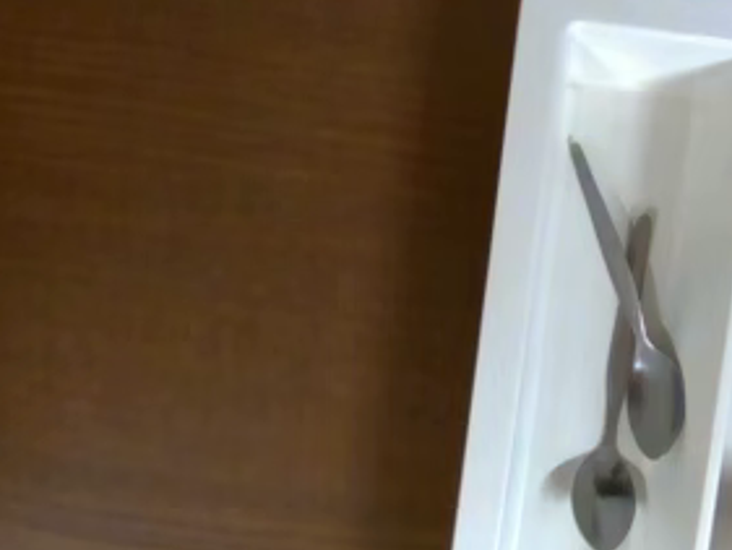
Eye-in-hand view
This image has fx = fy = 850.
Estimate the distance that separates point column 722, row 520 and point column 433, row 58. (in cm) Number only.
23.0
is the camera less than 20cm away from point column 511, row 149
Nope.
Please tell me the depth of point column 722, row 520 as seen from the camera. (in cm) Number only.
34.3
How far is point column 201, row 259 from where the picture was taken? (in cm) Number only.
37.2
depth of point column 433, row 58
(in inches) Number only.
14.1
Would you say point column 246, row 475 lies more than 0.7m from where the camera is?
Nope.
